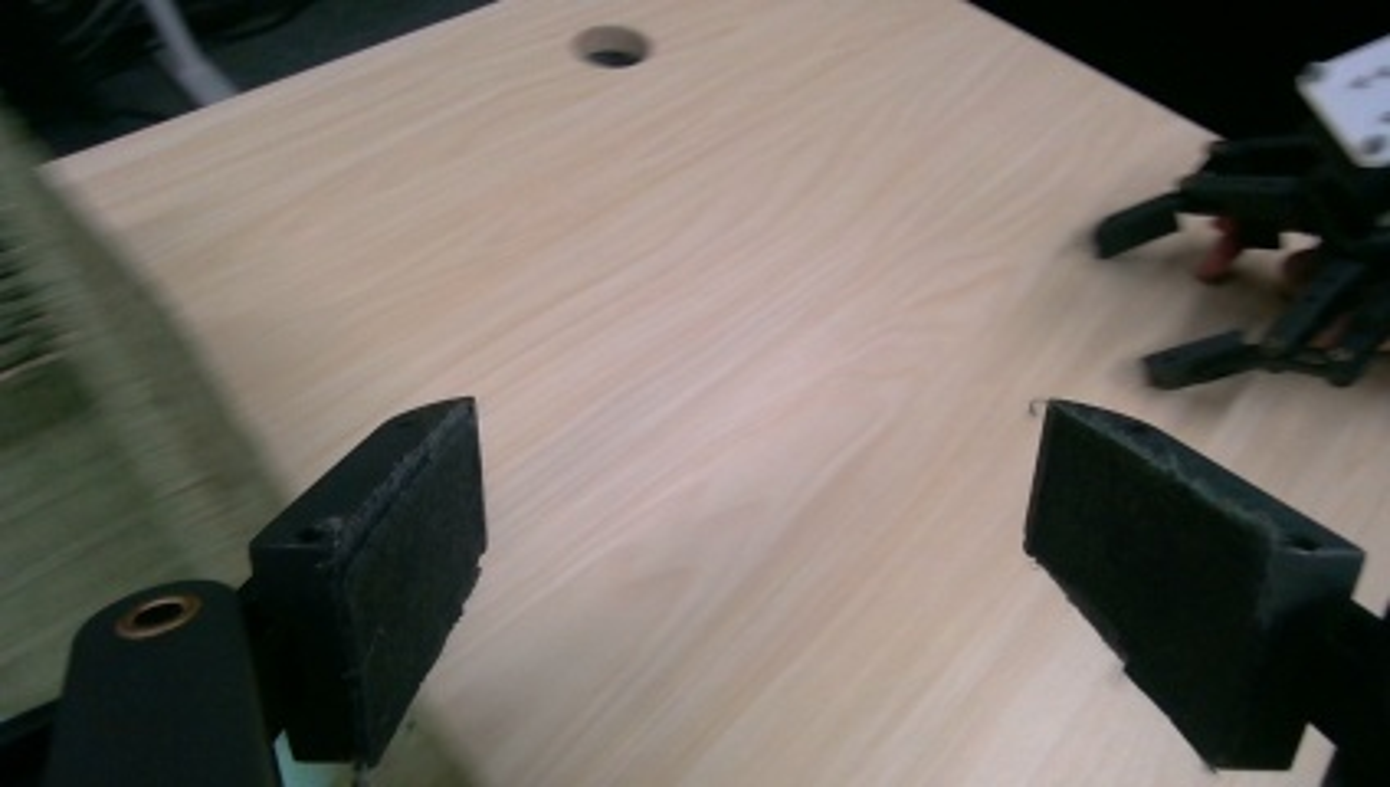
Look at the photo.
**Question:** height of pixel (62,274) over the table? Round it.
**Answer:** 5 in

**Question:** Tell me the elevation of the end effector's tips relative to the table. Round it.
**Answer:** 6 in

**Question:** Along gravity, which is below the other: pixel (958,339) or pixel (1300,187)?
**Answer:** Pixel (958,339)

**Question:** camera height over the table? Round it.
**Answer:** 10 in

